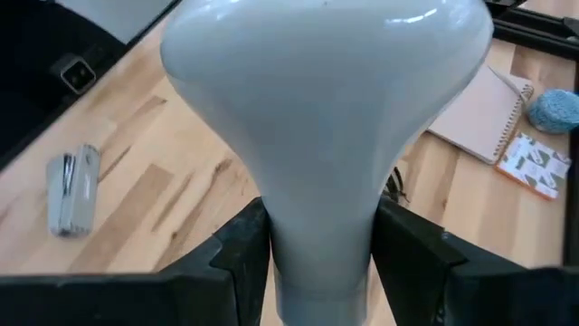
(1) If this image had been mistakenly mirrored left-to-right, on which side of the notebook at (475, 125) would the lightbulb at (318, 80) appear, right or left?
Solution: Right
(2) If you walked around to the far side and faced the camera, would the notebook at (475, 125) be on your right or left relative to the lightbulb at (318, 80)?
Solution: Left
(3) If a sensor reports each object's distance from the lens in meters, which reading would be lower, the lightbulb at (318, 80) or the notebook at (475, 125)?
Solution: The lightbulb
